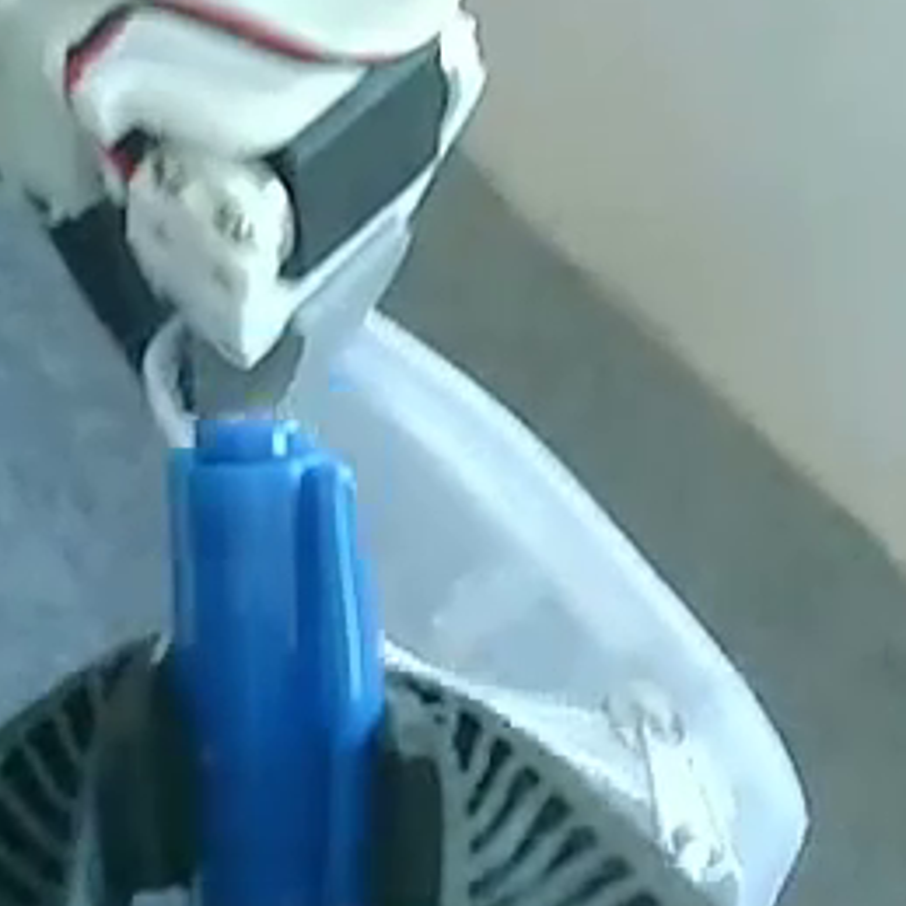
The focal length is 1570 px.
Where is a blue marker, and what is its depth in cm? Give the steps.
Location: (278, 652)
Endpoints: (197, 825), (365, 825)
Apparent size = 365 - 197 = 168 px
True size: about 1.3 cm
Distance from the camera = focal length * true size / apparent size = 1570 * 1.3 / 168 = 12.1 cm
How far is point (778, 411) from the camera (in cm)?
62.8
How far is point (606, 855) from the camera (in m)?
0.103
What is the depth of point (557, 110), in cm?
70.1
